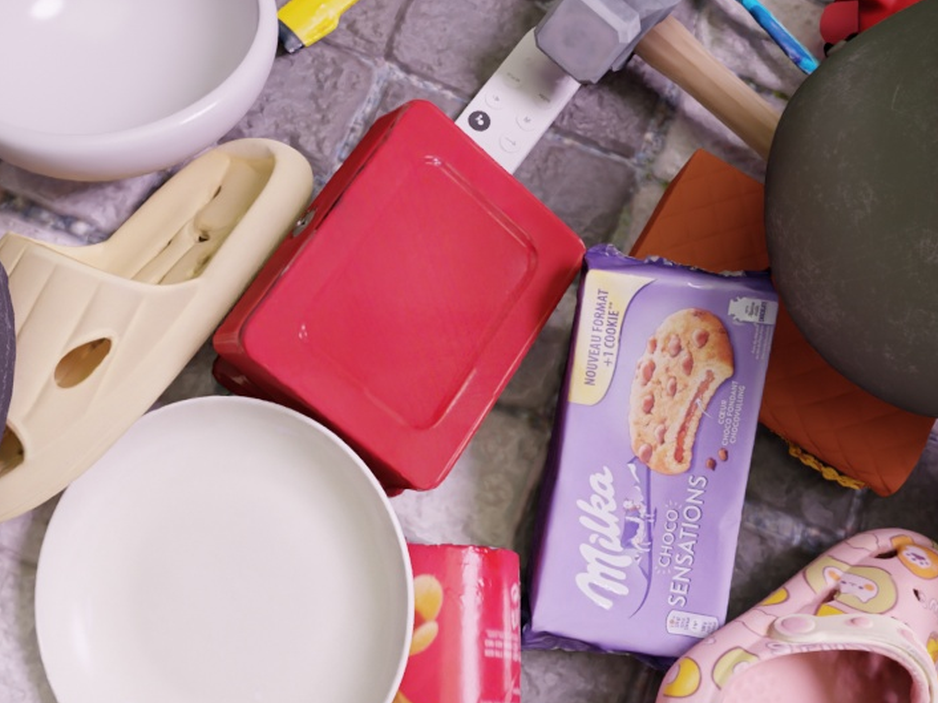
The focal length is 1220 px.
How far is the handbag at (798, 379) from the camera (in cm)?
64.6
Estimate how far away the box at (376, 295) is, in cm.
60.0
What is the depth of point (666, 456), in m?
0.560
